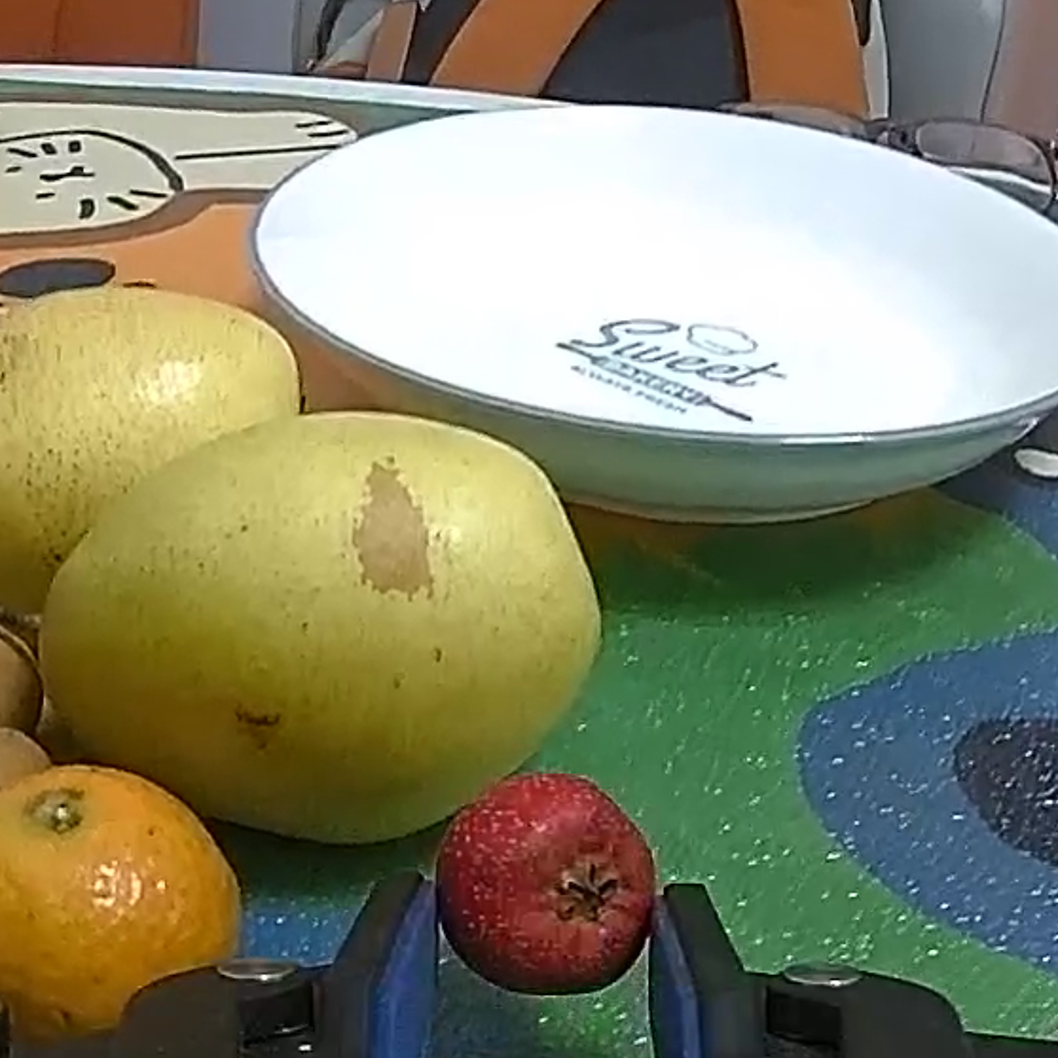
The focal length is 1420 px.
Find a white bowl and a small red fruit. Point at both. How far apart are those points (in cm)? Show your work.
White bowl: pixel (704, 313), depth ≈ 36.0 cm
Small red fruit: pixel (547, 878), depth ≈ 13.9 cm
Gap across the image ≈ 10.5 cm
Depth gap = 36.0 - 13.9 = 22.1 cm
Distance = √(gap across the image² + depth gap²) = √(10.5² + 22.1²) = 24.5 cm
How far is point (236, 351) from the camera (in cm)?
22.8
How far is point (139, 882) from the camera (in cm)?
16.0
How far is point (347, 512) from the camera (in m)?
0.18
